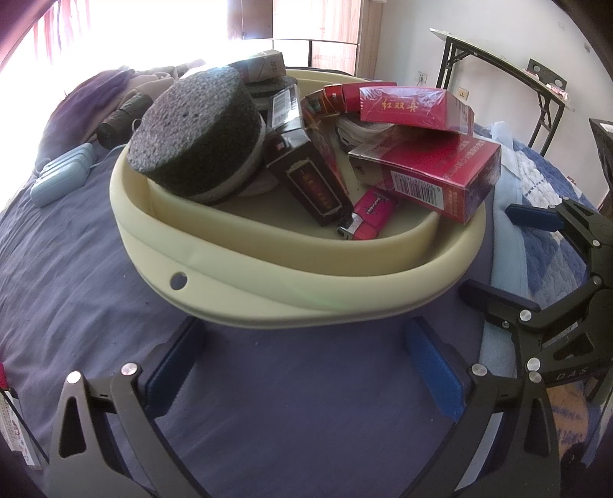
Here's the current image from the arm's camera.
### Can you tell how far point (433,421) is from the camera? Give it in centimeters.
Roughly 9.2 cm.

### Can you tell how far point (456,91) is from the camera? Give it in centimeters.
Roughly 136.8 cm.

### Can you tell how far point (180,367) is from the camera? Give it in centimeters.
Roughly 8.5 cm.

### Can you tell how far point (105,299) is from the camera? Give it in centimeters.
Roughly 12.2 cm.

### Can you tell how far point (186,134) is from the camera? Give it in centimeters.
Roughly 8.0 cm.

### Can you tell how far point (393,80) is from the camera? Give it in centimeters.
Roughly 161.6 cm.

